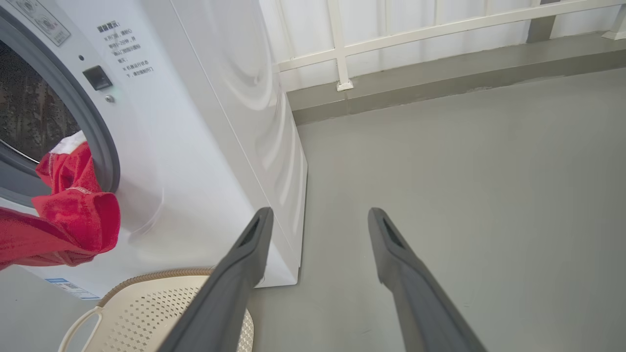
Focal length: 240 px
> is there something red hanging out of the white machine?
yes, a red piece of fabric is hanging out of its round opening.
> Let me know whether the basket at <147, 312> is farther from the camera than 10 inches.
Yes.
> Depth to the white railing at <342, 48>, please. (Unit: inches) Just the number.
36.0
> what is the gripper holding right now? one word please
nothing
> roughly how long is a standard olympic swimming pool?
about 50 metres
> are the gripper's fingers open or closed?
the gripper's fingers are open, with a gap between them.
